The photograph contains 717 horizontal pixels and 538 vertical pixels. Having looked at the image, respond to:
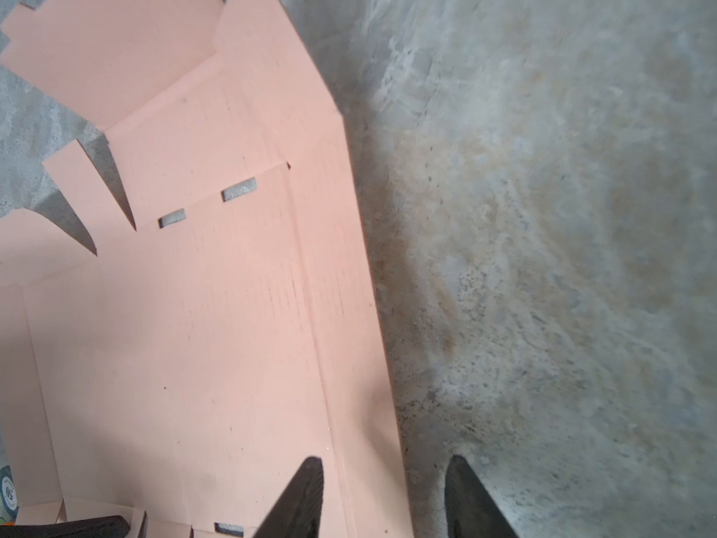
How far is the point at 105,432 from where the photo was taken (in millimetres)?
200

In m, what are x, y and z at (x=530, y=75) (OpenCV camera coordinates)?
(0.049, -0.051, 0.093)

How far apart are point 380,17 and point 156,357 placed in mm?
176

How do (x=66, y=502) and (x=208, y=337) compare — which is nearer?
(x=208, y=337)

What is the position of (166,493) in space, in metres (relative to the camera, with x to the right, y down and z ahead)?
(-0.104, 0.114, 0.174)

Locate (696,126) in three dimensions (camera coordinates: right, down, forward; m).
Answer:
(0.082, -0.032, 0.076)

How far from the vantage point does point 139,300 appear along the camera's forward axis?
6.96 inches

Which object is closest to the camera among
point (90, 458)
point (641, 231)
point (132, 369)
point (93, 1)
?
point (641, 231)

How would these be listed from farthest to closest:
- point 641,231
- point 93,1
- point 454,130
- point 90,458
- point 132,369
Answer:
point 90,458 > point 132,369 > point 93,1 > point 454,130 > point 641,231

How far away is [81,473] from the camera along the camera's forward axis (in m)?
0.217

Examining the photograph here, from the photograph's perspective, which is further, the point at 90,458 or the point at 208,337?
the point at 90,458

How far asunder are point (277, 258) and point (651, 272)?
0.399ft

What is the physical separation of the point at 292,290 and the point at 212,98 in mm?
82

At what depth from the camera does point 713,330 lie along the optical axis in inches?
2.92

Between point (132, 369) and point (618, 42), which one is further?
point (132, 369)

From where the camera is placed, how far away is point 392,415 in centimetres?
10.5

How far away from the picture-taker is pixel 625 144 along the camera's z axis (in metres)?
0.083

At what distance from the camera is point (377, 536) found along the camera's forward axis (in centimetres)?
11.3

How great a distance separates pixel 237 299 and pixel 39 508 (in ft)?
0.811

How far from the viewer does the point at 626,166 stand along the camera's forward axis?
83 mm

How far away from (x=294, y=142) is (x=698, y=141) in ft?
0.378

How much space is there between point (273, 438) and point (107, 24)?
0.529 feet

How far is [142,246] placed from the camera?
0.173 m
